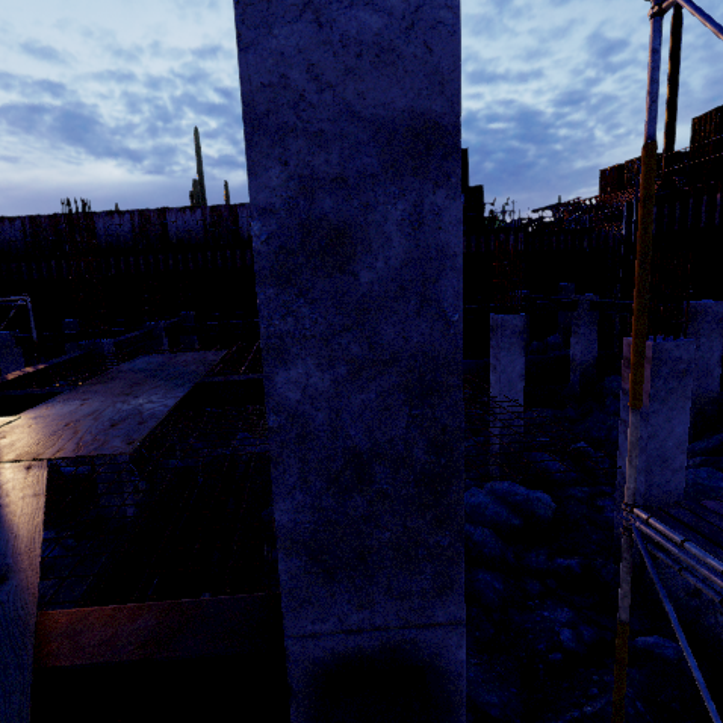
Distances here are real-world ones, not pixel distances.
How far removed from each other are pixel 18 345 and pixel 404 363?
18160 mm

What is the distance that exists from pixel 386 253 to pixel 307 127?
41cm

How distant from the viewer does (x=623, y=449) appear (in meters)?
7.88

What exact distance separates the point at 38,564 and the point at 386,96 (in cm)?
251

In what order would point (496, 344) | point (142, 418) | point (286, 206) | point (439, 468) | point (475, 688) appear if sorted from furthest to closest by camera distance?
point (496, 344) > point (475, 688) > point (142, 418) > point (439, 468) > point (286, 206)

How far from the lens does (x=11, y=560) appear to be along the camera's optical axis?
87.9 inches

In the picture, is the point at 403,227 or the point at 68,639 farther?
the point at 68,639

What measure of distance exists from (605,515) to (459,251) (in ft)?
35.9

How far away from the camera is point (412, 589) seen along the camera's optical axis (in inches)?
63.4

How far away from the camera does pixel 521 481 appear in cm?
1282

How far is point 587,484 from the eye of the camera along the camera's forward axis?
41.2ft

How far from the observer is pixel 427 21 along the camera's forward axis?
1.33m

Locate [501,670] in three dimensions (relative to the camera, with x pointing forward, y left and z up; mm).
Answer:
(6459, -1776, -4005)

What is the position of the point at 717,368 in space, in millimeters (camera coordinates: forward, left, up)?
(13019, -8788, -177)

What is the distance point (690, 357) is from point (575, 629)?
13.5ft

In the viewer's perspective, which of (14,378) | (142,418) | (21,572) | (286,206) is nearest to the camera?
(286,206)

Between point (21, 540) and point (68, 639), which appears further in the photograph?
point (21, 540)

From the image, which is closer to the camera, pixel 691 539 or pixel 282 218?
pixel 282 218

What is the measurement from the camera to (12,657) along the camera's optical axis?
163cm

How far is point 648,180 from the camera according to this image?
386 centimetres

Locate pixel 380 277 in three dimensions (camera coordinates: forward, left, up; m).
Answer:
(1.42, -0.05, 0.24)

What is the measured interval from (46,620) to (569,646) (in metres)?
6.85

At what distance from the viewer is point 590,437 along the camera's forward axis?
14962 mm
